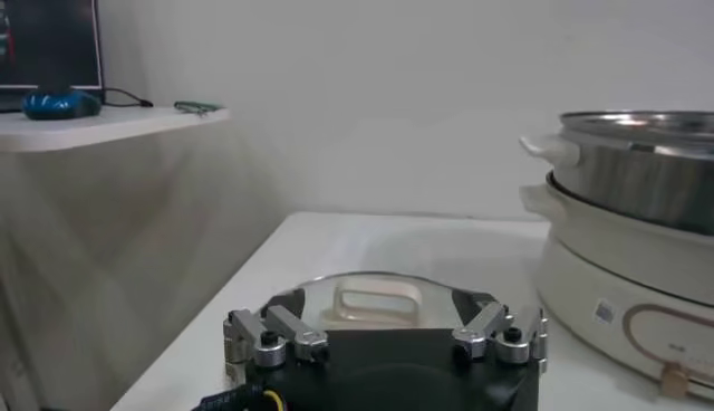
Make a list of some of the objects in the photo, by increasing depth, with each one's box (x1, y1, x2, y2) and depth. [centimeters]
1. metal steamer pot: [520, 112, 714, 236]; 28.4 cm
2. white electric cooker: [521, 179, 714, 399]; 31.1 cm
3. glass pot lid: [261, 271, 495, 329]; 36.4 cm
4. blue computer mouse: [22, 88, 102, 120]; 40.7 cm
5. glass pot lid: [560, 111, 714, 150]; 45.3 cm
6. black monitor: [0, 0, 103, 99]; 65.0 cm

